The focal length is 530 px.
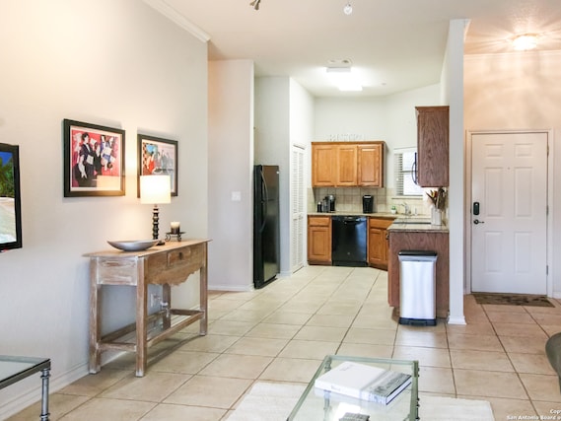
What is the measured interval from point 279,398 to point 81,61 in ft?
8.18

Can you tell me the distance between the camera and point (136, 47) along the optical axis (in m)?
4.12

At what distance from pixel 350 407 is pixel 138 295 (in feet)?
5.96

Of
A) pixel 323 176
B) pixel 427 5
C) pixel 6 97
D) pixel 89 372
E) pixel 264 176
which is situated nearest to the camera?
pixel 6 97

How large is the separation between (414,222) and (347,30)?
230 centimetres

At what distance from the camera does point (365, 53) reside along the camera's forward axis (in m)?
6.24

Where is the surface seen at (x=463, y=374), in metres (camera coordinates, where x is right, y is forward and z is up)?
(1.23, 3.56, -1.10)

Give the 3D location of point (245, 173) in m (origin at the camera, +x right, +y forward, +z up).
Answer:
(-0.43, 6.50, 0.46)

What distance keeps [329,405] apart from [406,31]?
13.8 ft

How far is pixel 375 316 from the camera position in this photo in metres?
5.22

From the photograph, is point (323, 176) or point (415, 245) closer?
point (415, 245)

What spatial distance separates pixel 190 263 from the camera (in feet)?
13.8

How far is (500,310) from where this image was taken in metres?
5.51

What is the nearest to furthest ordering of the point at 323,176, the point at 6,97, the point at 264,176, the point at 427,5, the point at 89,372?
1. the point at 6,97
2. the point at 89,372
3. the point at 427,5
4. the point at 264,176
5. the point at 323,176

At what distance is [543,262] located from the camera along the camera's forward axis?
20.5 ft

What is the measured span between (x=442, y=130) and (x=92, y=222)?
331 centimetres

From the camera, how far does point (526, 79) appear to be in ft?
20.2

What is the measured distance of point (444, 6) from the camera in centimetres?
459

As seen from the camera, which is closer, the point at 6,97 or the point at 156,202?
the point at 6,97

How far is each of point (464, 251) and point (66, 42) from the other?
5008 millimetres

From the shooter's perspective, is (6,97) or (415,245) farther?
(415,245)

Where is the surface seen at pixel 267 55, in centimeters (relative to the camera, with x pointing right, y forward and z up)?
(-15, 627, 184)

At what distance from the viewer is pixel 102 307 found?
12.3ft
